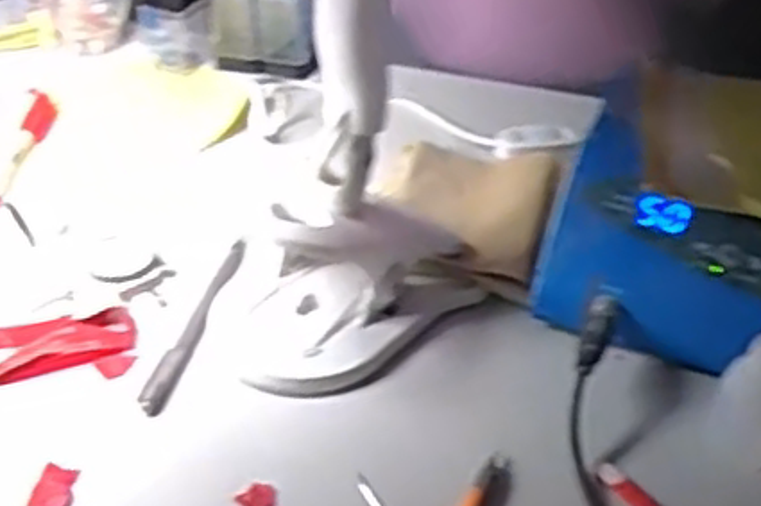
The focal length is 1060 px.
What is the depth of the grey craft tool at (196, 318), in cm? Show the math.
Edge pixels: (241, 237), (145, 415)
True size across the line of sight ≈ 10.4 cm
Size in pixels = √((241 − 145)² + (415 − 237)²) = 202 px
Distance = focal length × true size / size in pixels = 1060 × 10.4 / 202 = 54.6 cm
